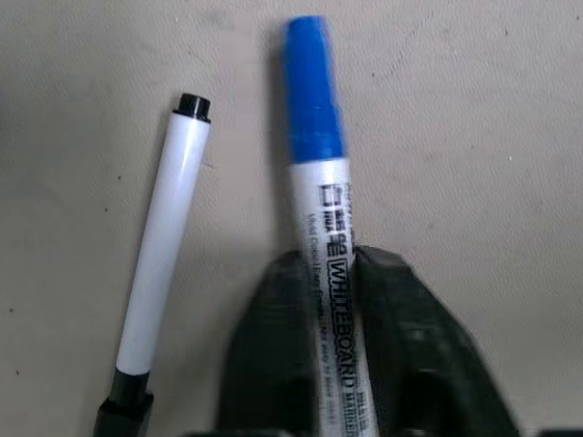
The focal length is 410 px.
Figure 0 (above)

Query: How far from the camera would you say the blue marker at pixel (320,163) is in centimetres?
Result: Looking through the camera, the blue marker at pixel (320,163) is about 9.0cm away.
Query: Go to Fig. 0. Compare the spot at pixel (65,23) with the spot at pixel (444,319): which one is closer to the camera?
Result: Measured from the camera, the closer of the spot at pixel (65,23) and the spot at pixel (444,319) is the spot at pixel (444,319).
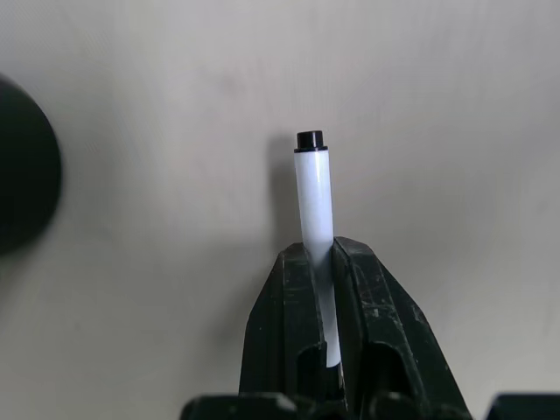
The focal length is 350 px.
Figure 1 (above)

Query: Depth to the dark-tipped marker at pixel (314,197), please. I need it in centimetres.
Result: Measured from the camera, the dark-tipped marker at pixel (314,197) is 9.0cm away.
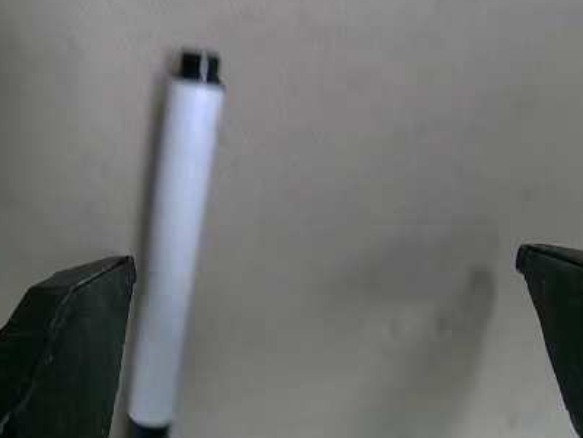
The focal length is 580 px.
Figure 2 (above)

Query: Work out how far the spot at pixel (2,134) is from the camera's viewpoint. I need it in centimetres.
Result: The depth of the spot at pixel (2,134) is 10.6cm.
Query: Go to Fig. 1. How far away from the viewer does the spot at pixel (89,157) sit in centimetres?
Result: The spot at pixel (89,157) lies at roughly 10.6cm from the camera.
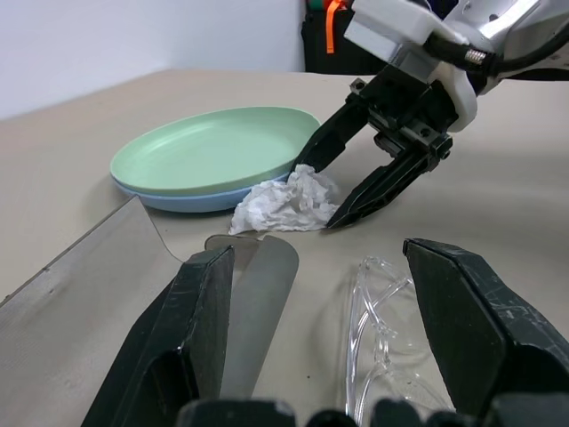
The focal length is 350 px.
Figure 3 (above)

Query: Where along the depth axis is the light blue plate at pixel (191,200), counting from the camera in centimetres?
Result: From where the picture was taken, the light blue plate at pixel (191,200) is about 26.4cm away.
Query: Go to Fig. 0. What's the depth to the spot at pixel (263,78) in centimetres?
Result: Judging by eye, the spot at pixel (263,78) is 10.1cm from the camera.
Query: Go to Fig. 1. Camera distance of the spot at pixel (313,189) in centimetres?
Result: The distance between the lens and the spot at pixel (313,189) is 9.0cm.
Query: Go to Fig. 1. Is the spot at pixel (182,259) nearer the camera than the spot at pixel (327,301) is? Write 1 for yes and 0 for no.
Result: 0
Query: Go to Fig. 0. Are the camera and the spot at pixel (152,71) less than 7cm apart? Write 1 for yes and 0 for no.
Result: 0
